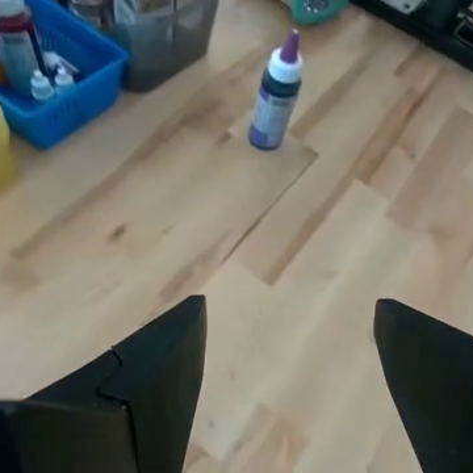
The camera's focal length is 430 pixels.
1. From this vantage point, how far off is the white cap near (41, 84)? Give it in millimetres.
~361 mm
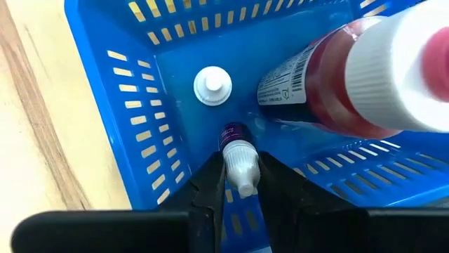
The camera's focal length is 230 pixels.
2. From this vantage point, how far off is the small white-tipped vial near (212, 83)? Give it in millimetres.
~126 mm
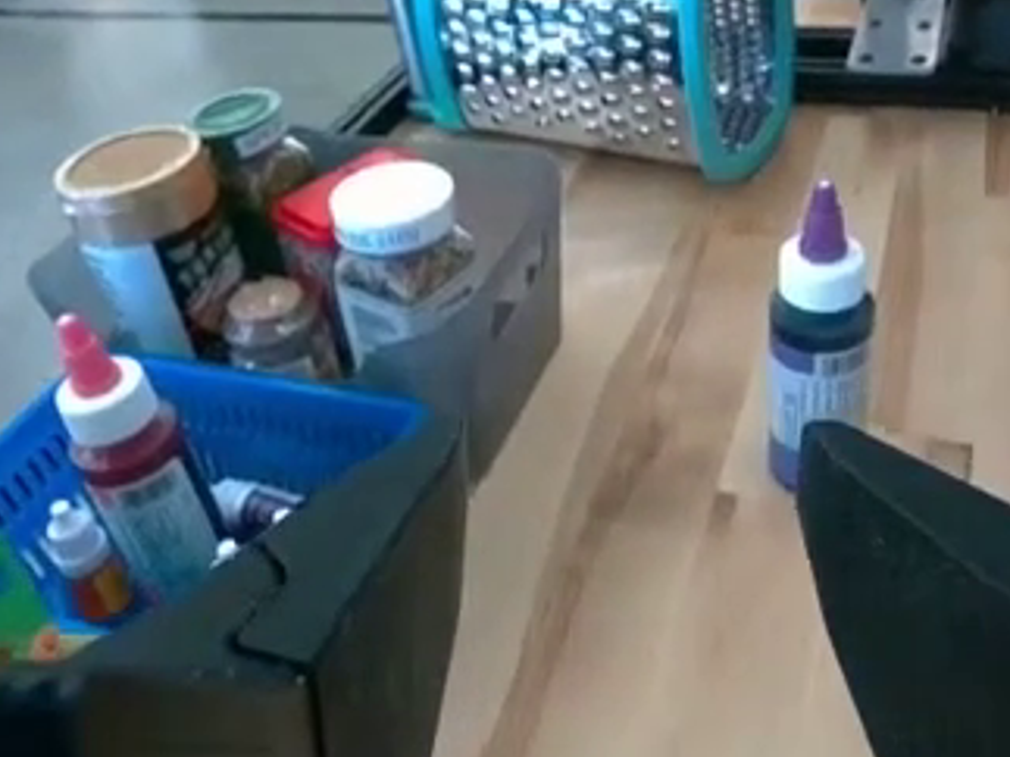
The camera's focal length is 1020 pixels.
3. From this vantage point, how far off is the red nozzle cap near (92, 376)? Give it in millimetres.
~307 mm
